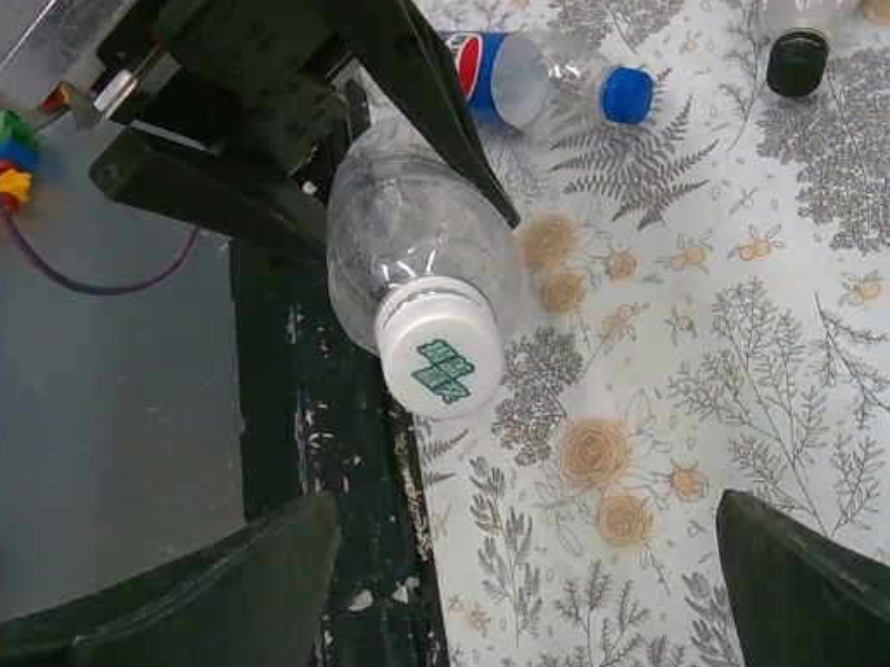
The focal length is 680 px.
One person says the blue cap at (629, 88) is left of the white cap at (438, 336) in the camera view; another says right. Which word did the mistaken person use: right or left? Left.
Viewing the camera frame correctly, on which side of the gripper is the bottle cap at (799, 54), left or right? Right.
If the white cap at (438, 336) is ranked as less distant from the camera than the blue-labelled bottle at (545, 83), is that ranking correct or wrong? Correct.
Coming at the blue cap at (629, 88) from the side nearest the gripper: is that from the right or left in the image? Left.
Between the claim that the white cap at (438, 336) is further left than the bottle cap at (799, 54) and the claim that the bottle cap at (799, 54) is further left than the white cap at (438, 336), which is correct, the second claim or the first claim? The first claim.
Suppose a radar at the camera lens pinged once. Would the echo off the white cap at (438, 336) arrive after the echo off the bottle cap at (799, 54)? No.
